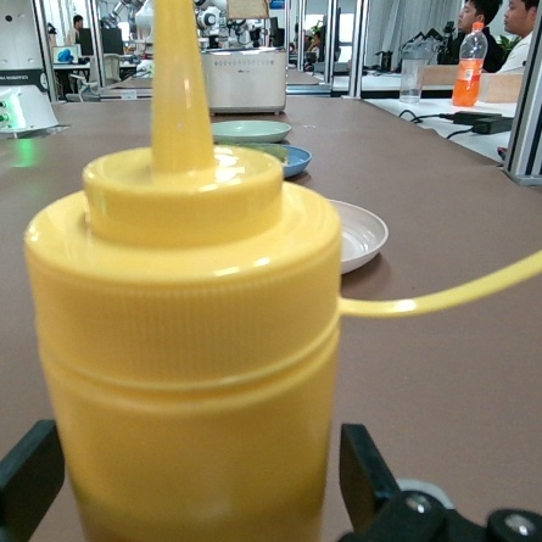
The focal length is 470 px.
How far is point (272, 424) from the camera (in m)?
0.096
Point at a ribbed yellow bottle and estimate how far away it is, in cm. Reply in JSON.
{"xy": [186, 274], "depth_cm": 8.1}
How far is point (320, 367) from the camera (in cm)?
10.2
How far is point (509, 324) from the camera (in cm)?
34.3
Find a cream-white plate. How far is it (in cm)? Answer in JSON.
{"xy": [364, 232], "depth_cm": 48.5}
